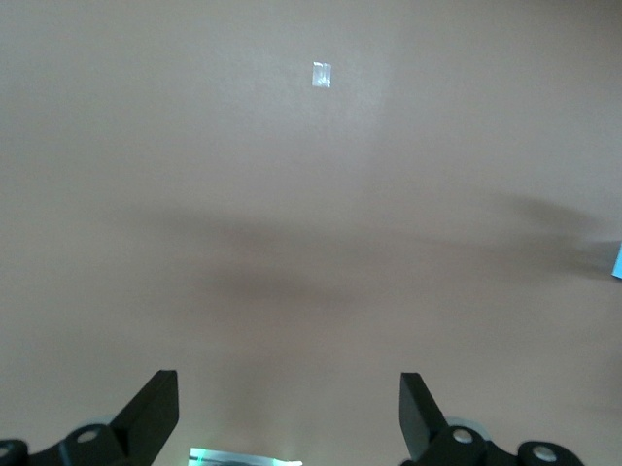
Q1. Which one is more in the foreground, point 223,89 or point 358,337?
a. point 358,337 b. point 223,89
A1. b

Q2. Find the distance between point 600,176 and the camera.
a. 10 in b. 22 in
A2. b

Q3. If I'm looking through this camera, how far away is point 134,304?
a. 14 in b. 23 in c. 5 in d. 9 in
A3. b

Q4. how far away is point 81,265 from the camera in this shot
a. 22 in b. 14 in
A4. a

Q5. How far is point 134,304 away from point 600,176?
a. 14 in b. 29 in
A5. b

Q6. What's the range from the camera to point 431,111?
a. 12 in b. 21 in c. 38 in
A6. b

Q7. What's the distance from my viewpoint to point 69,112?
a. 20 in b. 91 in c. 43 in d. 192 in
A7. a

